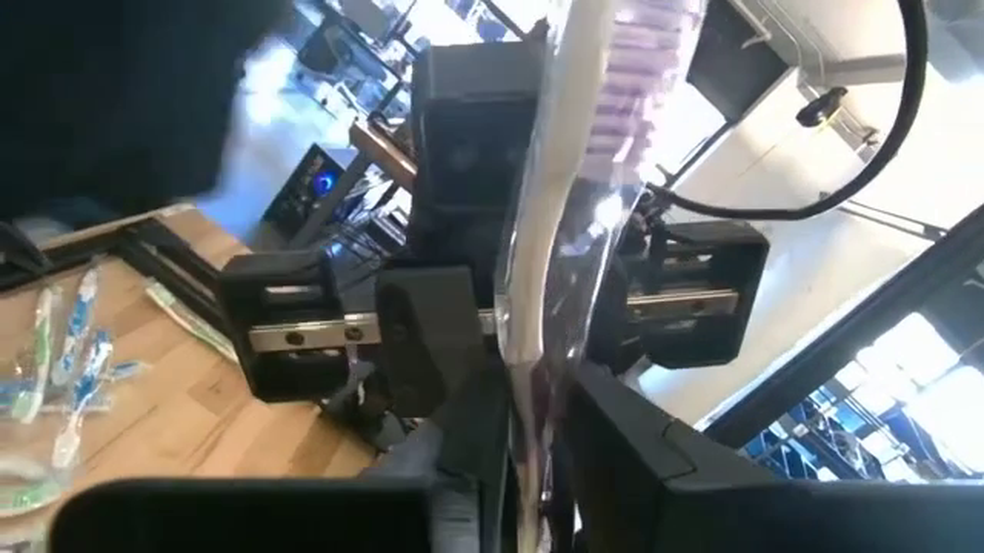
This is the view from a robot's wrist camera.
**Question:** Where does the wrapped handle seen at (535, 403) sit laterally compared with the fingertips?
**Answer:** My estimate is 0.2 centimeters to the left.

**Question:** For pointing straight at the toothbrush seen at (555, 183), is the needed shift up or down in the camera frame?
**Answer:** Should be up.

